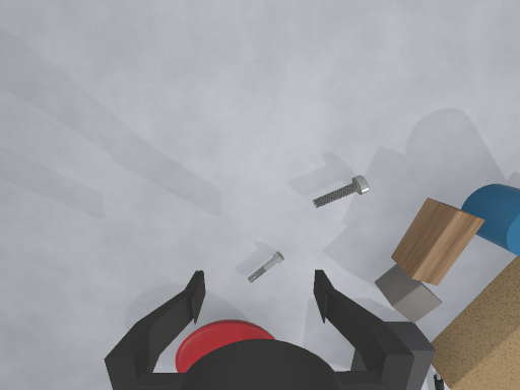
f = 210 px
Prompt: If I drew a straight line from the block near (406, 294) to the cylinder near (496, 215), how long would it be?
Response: 90 mm

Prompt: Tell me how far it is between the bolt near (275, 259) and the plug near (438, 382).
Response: 260 mm

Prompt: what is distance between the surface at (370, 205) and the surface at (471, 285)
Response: 148 mm

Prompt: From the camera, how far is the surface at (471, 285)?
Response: 216 mm

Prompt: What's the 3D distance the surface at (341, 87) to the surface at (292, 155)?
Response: 59 mm

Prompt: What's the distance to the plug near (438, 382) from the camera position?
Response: 250 mm

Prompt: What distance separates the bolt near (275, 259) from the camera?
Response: 191 mm

